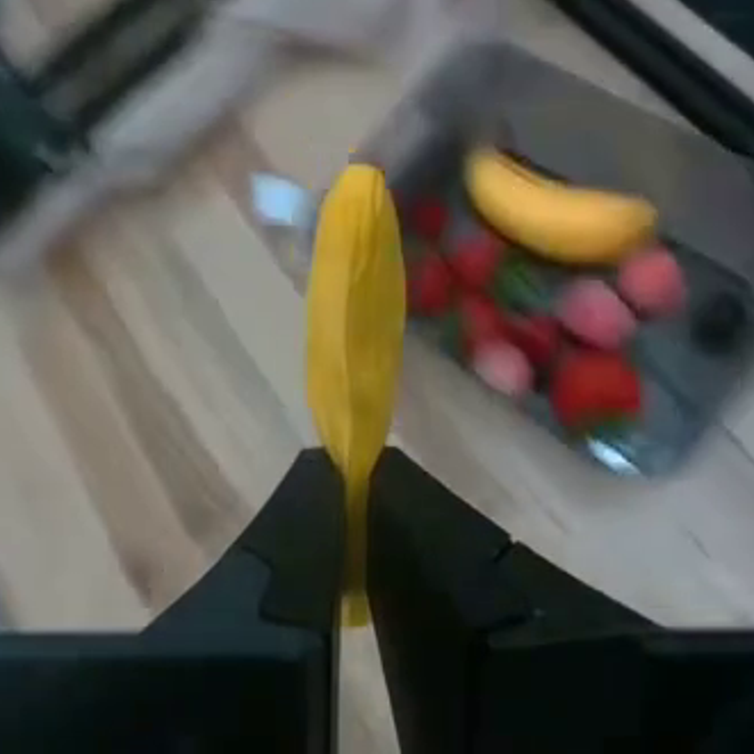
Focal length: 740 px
- Please work out how wide the banana is. Give it in cm. Just the number.
= 4
- What is the true length of the banana, not its size in pixels? Give it in cm. Just the number.
= 10
- How far from the camera would you say the banana is? Give it in cm. Just the number.
= 37
